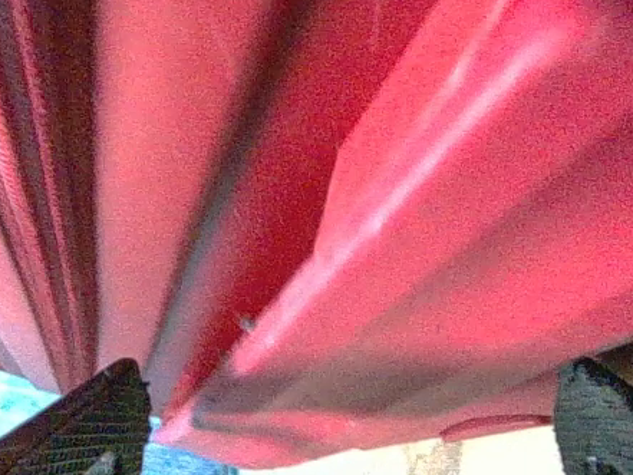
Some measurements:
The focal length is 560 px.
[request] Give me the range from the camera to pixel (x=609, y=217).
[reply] It's about 6.1 centimeters away.
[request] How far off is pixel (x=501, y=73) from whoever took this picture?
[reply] Estimated at 5.0 centimeters.
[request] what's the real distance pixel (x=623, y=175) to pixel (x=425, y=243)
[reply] ~2.3 centimeters
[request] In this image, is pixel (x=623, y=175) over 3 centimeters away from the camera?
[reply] Yes.
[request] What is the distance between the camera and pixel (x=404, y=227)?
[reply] It's roughly 6.6 centimeters from the lens.
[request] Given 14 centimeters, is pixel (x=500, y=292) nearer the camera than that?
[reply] Yes.
